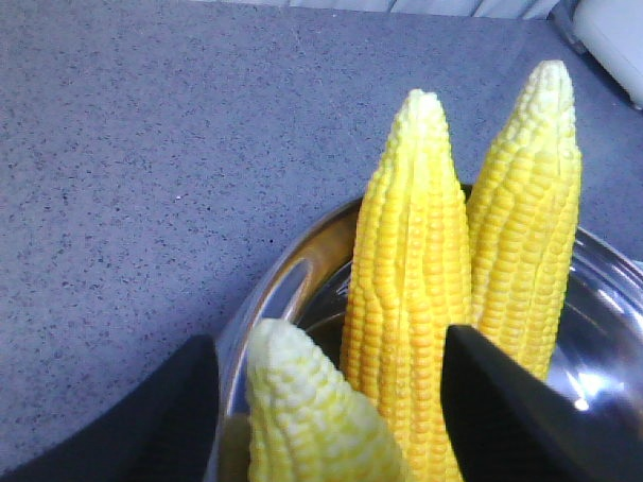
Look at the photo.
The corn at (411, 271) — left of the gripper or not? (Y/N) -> N
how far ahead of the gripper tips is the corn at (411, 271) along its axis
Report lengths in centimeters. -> 6.8
